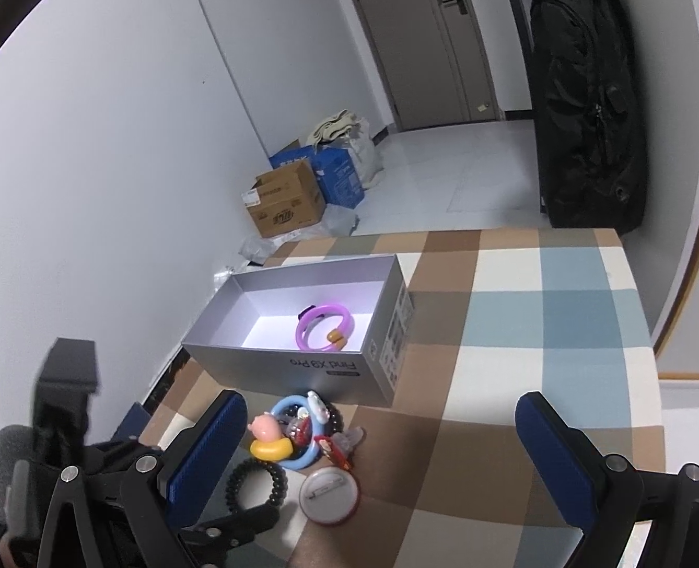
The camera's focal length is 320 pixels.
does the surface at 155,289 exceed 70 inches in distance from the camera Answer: no
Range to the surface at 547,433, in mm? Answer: ~70 millimeters
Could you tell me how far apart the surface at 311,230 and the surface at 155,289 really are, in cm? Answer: ~61.4 centimeters
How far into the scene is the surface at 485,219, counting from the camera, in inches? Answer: ~43.1 inches
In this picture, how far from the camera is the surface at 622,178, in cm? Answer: ~29.9 centimeters
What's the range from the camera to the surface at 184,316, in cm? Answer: ~106.4 centimeters
